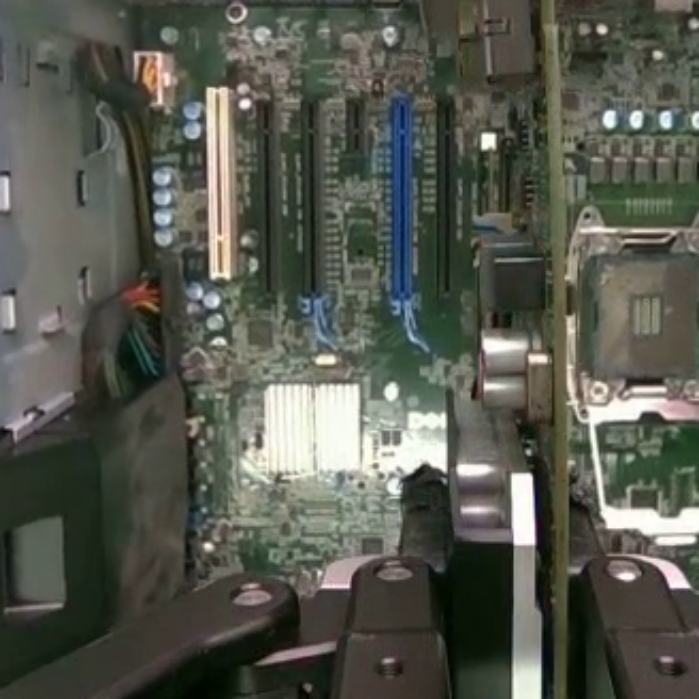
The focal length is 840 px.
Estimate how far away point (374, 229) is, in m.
0.390
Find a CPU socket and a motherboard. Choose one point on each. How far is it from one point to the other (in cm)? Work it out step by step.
CPU socket: at (651, 286), depth ≈ 39.5 cm
Motherboard: at (337, 173), depth ≈ 38.8 cm
Offset in the image plane ≈ 15.5 cm
Depth offset = 39.5 − 38.8 = 0.7 cm
Straight-line distance = √(offset in the image plane² + depth offset²) = √(15.5² + 0.7²) = 15.5 cm
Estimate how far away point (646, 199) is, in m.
0.393
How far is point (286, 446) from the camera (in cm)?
39.2
